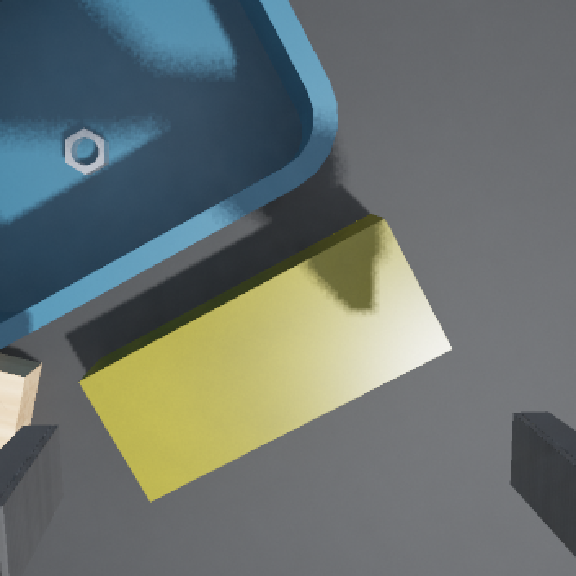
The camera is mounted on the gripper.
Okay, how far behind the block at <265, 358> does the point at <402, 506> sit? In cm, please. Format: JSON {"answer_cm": 3.8}
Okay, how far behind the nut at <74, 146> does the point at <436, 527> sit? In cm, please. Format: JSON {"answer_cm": 3.4}
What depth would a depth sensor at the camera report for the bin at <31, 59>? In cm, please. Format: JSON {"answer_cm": 21.6}
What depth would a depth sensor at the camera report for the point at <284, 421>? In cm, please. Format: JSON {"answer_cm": 21.4}
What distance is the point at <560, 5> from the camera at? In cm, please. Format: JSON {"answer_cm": 22.2}
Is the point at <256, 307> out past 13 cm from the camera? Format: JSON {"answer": true}
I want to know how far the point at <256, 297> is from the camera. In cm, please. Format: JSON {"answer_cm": 20.7}
